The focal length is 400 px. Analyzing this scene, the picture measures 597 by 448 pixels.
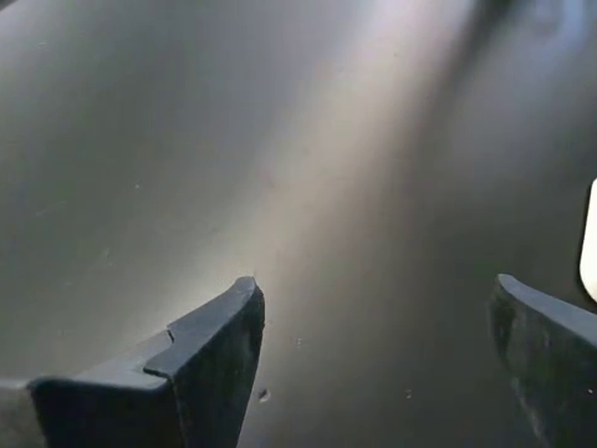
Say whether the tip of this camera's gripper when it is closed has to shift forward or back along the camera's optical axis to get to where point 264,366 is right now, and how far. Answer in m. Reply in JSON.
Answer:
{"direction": "forward", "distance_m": 0.114}

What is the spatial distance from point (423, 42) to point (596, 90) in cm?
17.7

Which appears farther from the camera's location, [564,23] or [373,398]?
[564,23]

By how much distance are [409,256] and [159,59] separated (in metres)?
0.235

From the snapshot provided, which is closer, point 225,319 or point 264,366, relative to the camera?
point 225,319

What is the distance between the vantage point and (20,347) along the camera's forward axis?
21.5 centimetres

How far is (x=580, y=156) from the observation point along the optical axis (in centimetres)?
32.0

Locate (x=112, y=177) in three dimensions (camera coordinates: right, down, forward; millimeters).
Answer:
(-115, -29, 264)

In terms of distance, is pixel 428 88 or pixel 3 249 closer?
pixel 3 249

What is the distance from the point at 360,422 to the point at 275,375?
52mm

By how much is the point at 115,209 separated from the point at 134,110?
0.257ft

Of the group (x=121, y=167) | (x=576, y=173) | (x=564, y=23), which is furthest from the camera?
(x=564, y=23)

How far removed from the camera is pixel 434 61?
1.148 ft

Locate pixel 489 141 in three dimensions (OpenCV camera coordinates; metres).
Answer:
(0.156, -0.068, 0.315)

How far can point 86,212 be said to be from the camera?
25.2 centimetres

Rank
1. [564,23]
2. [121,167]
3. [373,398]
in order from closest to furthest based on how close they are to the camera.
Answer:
[373,398] → [121,167] → [564,23]

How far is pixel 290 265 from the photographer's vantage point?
9.83 inches

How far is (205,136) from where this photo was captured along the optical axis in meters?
0.286

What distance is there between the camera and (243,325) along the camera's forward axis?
0.287ft

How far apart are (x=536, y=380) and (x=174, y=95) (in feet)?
0.945

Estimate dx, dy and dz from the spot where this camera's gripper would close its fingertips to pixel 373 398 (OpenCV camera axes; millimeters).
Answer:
(21, 77, 111)

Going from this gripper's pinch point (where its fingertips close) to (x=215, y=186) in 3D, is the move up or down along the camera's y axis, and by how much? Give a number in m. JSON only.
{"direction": "up", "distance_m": 0.045}

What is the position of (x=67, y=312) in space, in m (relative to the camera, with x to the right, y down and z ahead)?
(-0.122, 0.047, 0.225)

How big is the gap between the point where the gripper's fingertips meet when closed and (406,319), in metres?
0.146

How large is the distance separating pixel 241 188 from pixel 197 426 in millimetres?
211

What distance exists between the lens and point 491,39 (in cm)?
37.5

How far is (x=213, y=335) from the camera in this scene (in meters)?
0.073
